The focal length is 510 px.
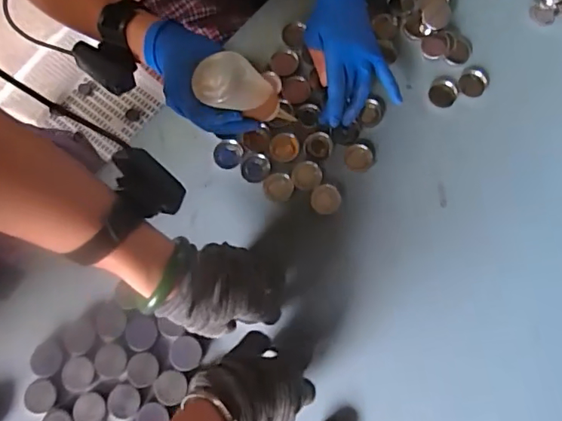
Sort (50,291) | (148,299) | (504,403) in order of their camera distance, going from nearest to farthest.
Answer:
(148,299)
(504,403)
(50,291)

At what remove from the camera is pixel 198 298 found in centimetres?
47.0

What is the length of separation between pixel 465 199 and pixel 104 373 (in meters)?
0.423

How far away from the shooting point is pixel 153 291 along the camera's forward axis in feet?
1.542

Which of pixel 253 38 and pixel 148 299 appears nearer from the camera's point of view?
pixel 148 299

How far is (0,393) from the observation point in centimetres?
57.3

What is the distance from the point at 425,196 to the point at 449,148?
0.207ft

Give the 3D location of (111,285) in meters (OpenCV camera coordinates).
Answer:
(-0.185, 0.078, 0.602)

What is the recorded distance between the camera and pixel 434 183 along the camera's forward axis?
58.6cm

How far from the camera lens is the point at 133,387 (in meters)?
0.555

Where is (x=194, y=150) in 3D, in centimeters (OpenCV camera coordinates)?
(-10.0, -7.4, 60.7)

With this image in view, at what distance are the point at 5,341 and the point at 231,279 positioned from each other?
0.875ft

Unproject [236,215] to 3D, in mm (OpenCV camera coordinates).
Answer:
(-48, 2, 592)

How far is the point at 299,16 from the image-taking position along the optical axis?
599 mm

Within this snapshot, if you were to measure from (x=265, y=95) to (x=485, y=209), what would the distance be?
28.8 centimetres

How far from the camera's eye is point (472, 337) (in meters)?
0.555

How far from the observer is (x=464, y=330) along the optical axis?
0.558m

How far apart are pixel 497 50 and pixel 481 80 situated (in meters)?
0.046

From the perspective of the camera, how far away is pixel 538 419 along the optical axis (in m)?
0.528

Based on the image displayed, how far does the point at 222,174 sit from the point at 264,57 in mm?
151

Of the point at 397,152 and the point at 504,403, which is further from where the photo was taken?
the point at 397,152

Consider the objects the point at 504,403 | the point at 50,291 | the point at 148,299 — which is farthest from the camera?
the point at 50,291
